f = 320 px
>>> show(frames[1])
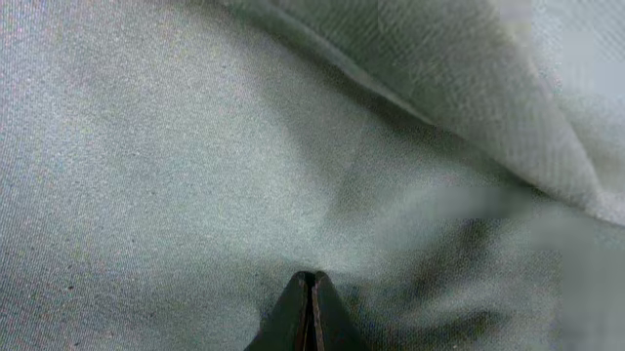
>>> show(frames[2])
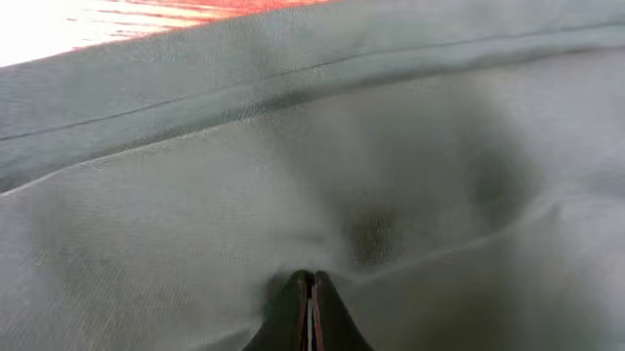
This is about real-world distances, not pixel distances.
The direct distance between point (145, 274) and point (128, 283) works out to 0.5 centimeters.
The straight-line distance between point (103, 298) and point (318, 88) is 9.3 centimeters.
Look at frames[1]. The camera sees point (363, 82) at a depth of 9.6 centimeters.
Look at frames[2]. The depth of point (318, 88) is 11.0 centimeters.
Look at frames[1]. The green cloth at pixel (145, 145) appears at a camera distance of 8.8 centimeters.
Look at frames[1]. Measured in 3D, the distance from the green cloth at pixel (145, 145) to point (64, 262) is 3.8 centimeters.
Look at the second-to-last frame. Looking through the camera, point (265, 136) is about 9.4 centimeters away.
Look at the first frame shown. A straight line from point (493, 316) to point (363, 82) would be 10.1 centimeters long.
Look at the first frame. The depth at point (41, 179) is 8.0 centimeters.
